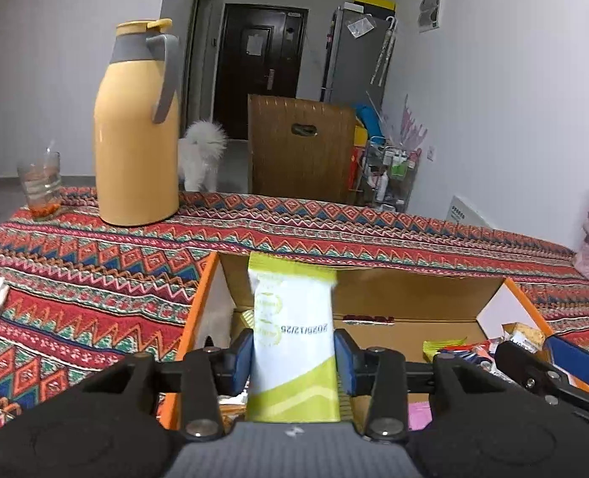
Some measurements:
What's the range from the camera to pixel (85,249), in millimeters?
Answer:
362
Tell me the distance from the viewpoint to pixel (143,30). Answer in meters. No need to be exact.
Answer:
0.33
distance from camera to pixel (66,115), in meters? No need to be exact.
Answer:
2.14
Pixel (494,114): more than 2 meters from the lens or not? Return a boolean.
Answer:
False
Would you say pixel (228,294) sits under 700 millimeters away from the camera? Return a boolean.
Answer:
True
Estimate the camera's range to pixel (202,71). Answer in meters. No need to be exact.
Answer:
3.38
